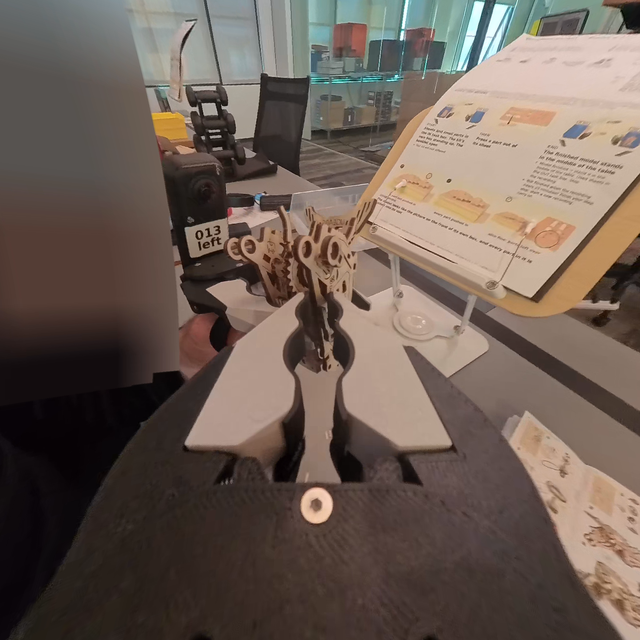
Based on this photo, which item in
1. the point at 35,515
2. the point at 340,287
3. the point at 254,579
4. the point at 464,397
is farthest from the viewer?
the point at 35,515

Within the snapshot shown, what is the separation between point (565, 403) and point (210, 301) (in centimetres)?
51.4

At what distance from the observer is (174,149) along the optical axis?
1317 mm

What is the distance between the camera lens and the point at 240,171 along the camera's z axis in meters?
1.17

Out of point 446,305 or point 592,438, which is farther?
point 446,305

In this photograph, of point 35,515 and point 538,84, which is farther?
point 538,84

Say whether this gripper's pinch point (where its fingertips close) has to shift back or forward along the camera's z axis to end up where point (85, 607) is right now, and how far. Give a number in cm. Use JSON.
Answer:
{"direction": "back", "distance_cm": 11.4}

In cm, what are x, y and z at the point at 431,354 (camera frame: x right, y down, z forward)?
(19.4, 6.0, 46.6)

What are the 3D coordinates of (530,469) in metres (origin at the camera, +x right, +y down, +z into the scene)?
(0.252, 0.178, 0.321)

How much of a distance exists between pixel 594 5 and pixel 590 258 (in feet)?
14.72

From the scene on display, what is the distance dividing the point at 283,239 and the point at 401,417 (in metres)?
0.13

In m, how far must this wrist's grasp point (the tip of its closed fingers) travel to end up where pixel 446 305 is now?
0.49

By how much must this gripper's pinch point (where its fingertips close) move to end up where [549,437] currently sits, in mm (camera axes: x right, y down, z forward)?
(296, 166, 194)

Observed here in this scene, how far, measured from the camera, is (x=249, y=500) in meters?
0.05

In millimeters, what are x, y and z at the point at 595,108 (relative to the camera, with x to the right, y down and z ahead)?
(327, -251, 319)

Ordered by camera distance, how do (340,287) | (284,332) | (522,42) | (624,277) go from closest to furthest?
(284,332)
(340,287)
(522,42)
(624,277)

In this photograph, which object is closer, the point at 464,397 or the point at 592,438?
the point at 464,397

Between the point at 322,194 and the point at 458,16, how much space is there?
574.7 cm

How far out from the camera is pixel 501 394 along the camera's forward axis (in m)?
0.41

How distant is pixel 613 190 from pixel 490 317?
0.28 meters

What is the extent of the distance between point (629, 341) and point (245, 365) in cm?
210.6

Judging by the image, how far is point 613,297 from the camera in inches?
55.86

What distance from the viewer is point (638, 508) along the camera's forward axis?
0.31m

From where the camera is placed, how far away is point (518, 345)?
1.595 ft

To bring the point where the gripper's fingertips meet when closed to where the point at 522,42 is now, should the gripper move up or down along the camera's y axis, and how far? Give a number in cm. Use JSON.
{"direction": "up", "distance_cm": 44.0}

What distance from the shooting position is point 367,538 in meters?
0.04

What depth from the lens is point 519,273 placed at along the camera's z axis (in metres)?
0.32
